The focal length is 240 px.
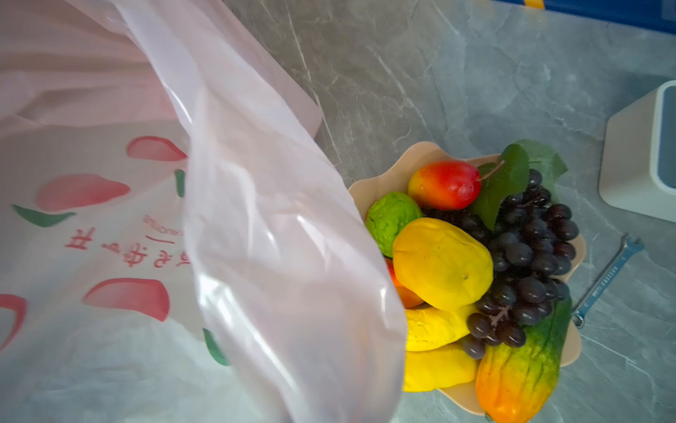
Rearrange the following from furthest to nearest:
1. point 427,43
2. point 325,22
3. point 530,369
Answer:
1. point 325,22
2. point 427,43
3. point 530,369

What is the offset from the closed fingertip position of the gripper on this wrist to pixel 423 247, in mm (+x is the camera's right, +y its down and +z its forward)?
(77, -18, 98)

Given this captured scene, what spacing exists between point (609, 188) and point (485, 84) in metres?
0.195

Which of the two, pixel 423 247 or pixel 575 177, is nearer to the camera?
pixel 423 247

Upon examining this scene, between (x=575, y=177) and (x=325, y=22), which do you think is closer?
(x=575, y=177)

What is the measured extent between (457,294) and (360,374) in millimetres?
128

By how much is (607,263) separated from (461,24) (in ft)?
1.211

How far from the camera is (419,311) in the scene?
21.7cm

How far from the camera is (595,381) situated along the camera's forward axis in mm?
261

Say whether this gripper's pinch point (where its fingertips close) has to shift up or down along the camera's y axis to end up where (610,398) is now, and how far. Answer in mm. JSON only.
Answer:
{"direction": "down", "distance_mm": 144}

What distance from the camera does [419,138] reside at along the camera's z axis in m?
0.350

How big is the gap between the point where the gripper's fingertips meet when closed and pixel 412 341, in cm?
14.3

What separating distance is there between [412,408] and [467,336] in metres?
0.136

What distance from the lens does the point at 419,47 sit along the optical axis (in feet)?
1.256

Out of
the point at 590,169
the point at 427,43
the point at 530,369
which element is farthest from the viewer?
the point at 427,43

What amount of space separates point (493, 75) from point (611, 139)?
16.2 centimetres

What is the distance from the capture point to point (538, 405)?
7.36 inches

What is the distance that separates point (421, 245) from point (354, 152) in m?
0.201

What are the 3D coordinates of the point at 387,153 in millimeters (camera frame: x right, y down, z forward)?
(85, -72, 353)

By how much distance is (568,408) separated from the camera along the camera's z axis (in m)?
0.259

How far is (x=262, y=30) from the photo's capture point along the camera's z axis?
0.442 metres

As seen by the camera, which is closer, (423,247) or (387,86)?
(423,247)

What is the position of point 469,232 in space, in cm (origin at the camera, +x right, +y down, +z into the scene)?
(14.8, 2.7, 25.1)

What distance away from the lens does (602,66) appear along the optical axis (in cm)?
33.1

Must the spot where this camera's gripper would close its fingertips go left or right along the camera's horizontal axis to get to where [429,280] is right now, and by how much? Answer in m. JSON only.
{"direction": "right", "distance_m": 0.079}

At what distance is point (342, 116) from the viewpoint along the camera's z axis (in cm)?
37.7

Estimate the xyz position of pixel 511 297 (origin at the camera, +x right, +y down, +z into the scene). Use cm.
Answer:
(14.9, 7.1, 19.4)
